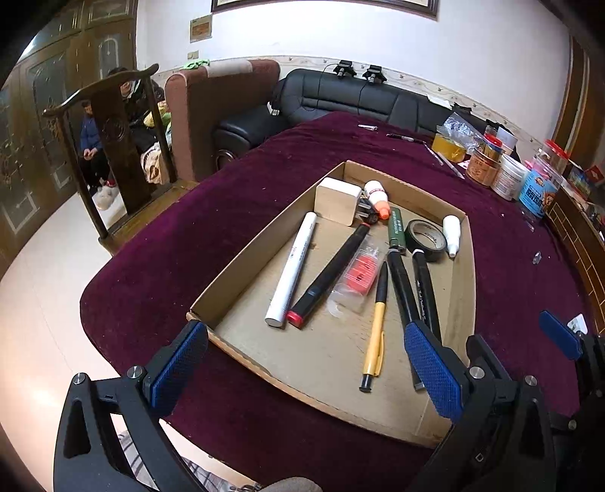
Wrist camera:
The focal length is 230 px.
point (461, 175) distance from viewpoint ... 44.8 centimetres
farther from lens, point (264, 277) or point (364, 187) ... point (364, 187)
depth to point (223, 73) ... 95.2 centimetres
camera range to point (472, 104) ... 105.3 centimetres
